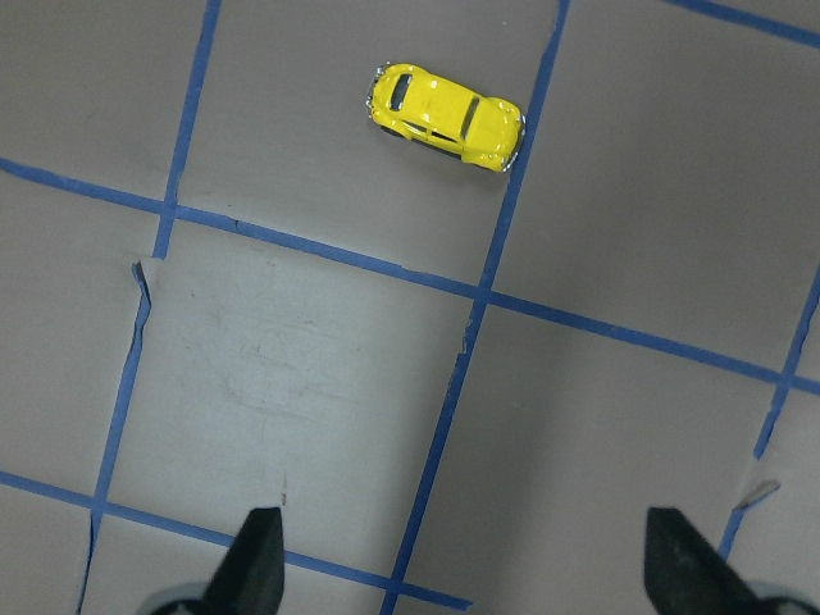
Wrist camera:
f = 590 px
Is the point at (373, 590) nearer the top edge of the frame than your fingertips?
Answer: No.
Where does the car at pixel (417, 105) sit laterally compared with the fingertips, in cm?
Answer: Best guess: 1.0 cm left.
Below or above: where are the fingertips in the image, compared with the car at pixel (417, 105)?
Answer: The fingertips appear below the car at pixel (417, 105) in the image.
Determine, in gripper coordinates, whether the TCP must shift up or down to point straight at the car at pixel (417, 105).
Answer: It's up in the gripper's frame.
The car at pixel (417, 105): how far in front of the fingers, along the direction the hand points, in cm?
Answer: The car at pixel (417, 105) is 25.9 cm ahead.
